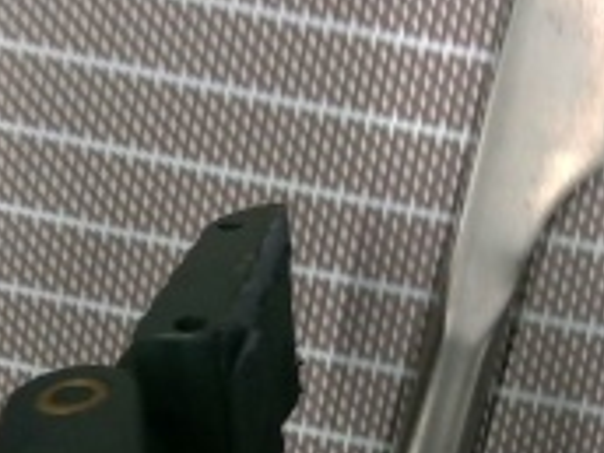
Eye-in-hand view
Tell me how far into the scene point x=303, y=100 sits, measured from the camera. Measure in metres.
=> 0.126
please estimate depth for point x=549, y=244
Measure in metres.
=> 0.120
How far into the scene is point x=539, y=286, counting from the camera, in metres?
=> 0.121
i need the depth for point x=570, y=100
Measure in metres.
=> 0.117
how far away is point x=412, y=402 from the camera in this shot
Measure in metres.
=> 0.124
